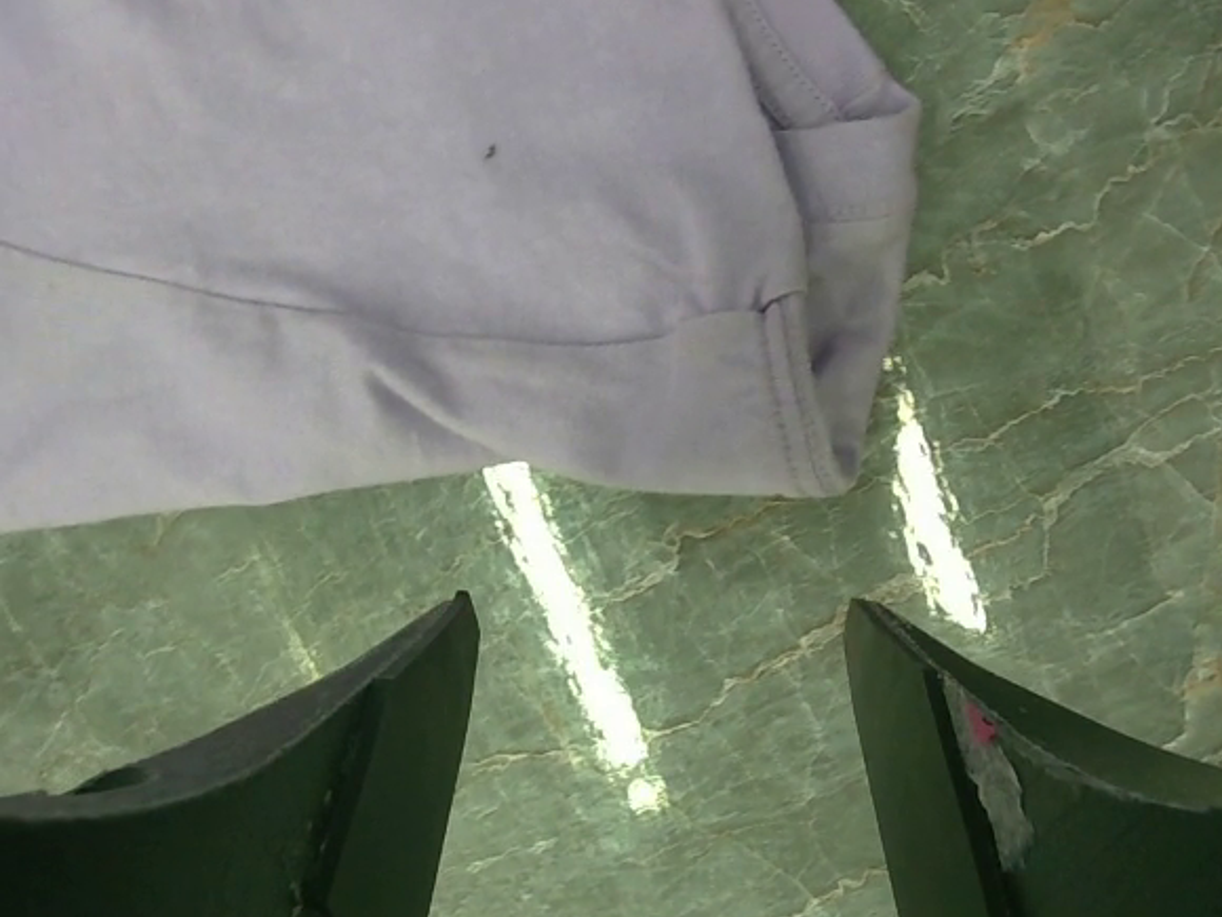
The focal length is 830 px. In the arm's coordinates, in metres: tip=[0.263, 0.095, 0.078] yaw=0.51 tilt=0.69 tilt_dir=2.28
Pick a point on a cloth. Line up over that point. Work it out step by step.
Cloth: at (329, 243)
Where the gripper would land: (702, 536)
Gap right in the image ≈ -0.095 m
Gap up in the image ≈ 0.075 m
Image right, in the arm's axes = (cos(yaw), sin(yaw)) = (cos(0.51), sin(0.51)) = (0.873, 0.488)
Image up, in the arm's axes = (-sin(yaw), cos(yaw)) = (-0.488, 0.873)
Move = gap right * image right + gap up * image up = -0.095 * (0.873, 0.488) + 0.075 * (-0.488, 0.873) = (-0.120, 0.019) m
Target = tip + move = (0.263, 0.095) + (-0.120, 0.019) = (0.143, 0.114) m
Length of the move = sqrt((-0.120)^2 + 0.019^2) = 0.121 m
Lined up to begin with (within 0.02 m)? 0.121 >= 0.02, so no
